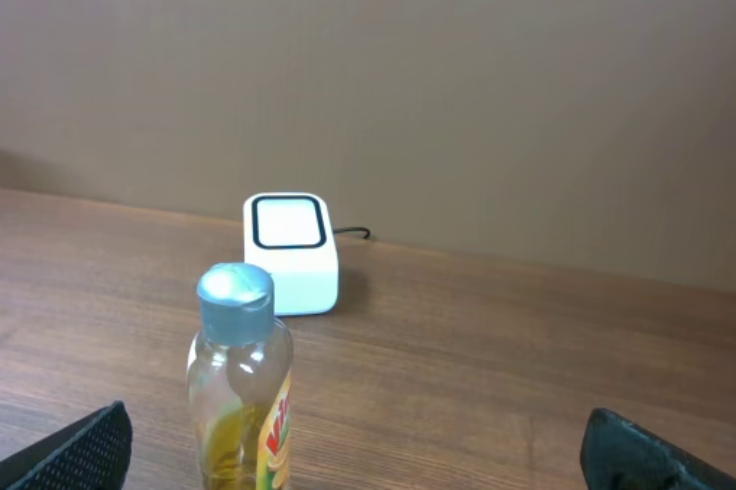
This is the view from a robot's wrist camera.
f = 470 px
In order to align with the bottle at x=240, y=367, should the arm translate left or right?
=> left
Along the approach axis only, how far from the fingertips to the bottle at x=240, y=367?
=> 0.086 m
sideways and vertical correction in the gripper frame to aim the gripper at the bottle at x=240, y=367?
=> 0.049 m left, 0.051 m down
